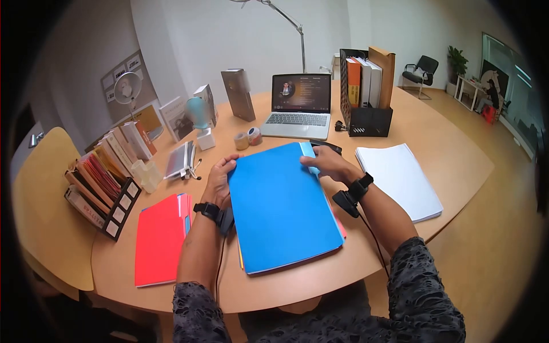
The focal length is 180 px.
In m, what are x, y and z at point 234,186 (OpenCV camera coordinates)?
(-0.117, 0.033, 0.448)

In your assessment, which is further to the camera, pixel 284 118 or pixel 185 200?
pixel 284 118

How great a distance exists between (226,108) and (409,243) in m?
1.107

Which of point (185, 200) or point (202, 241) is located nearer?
point (202, 241)

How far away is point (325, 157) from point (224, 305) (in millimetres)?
419

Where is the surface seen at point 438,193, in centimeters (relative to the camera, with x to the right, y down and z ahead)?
(90.9, 11.3, 69.1)

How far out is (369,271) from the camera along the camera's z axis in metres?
0.312

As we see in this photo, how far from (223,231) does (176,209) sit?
0.758 feet

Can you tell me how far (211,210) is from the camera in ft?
1.281

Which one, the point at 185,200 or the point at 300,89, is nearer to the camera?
the point at 185,200

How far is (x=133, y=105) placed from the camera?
58.8cm

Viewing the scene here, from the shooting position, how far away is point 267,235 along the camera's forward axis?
1.258ft

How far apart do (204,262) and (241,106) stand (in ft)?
2.344

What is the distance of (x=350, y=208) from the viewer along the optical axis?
1.211 feet

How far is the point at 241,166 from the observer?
0.465 meters

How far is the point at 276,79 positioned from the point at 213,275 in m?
0.883

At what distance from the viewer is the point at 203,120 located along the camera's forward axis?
68.1 centimetres

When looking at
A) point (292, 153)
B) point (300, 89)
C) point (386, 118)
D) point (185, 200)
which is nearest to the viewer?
point (292, 153)

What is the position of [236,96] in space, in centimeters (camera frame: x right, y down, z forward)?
(-20.5, -36.6, 76.2)

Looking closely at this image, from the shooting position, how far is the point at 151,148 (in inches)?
31.19

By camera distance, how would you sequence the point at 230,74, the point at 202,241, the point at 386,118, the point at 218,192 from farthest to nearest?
the point at 230,74 > the point at 386,118 > the point at 218,192 > the point at 202,241

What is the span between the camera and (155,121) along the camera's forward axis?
2.061 metres

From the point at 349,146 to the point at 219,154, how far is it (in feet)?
1.668
